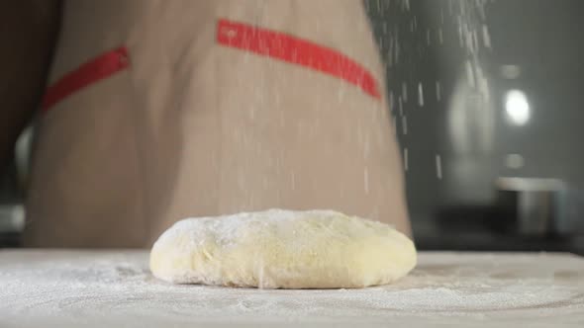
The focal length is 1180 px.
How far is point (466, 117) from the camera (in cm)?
144.9
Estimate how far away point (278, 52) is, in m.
1.188
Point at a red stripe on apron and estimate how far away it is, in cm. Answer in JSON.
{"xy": [296, 52], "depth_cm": 119.6}
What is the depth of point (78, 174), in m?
1.216
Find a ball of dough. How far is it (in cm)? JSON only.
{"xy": [281, 251], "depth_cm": 86.4}
